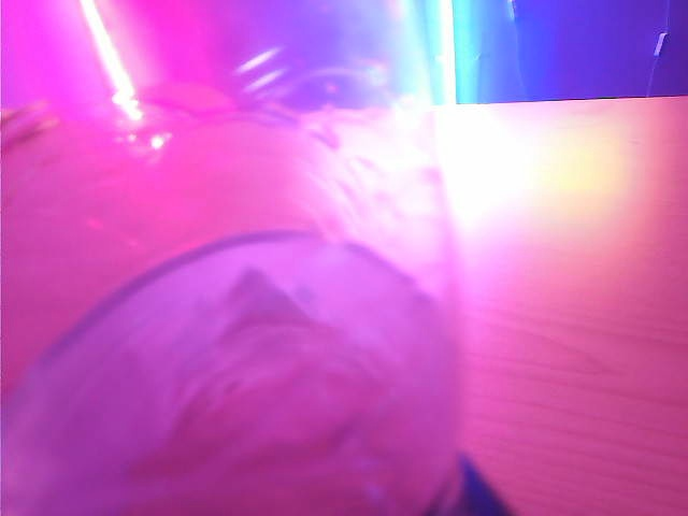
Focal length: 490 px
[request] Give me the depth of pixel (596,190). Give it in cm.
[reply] 34.2
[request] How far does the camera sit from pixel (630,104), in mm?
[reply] 470
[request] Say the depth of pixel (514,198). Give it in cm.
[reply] 35.4
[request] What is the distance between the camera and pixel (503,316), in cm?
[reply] 25.1
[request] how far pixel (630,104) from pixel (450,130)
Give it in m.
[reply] 0.169
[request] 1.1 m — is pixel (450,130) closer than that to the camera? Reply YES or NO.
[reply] YES.
